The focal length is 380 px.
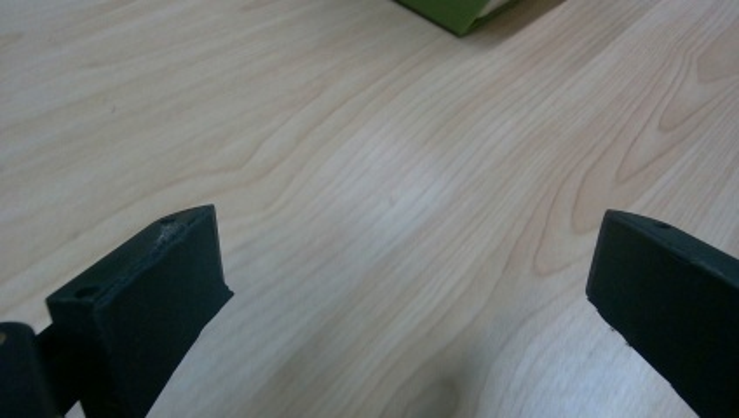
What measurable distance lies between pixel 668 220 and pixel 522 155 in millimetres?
65

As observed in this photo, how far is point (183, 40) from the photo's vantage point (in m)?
0.212

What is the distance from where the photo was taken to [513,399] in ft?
0.389

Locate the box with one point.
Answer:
[457, 14]

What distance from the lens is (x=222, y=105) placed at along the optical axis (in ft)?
0.605

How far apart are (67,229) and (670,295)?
18.6 cm

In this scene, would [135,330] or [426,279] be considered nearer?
[135,330]

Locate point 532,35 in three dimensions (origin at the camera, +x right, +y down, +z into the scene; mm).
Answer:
(100, -107, 232)

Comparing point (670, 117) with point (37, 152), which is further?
point (670, 117)

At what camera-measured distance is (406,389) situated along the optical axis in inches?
4.67

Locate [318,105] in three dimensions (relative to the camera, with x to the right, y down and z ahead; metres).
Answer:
(-0.026, -0.052, 0.188)

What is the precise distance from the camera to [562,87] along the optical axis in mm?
205

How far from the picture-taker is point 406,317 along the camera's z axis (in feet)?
0.431

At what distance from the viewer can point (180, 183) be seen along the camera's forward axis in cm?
15.8

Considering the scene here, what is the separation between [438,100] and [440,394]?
138 millimetres

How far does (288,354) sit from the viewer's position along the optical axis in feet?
0.403

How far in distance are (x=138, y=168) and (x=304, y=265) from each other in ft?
0.285

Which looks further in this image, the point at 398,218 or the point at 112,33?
the point at 112,33
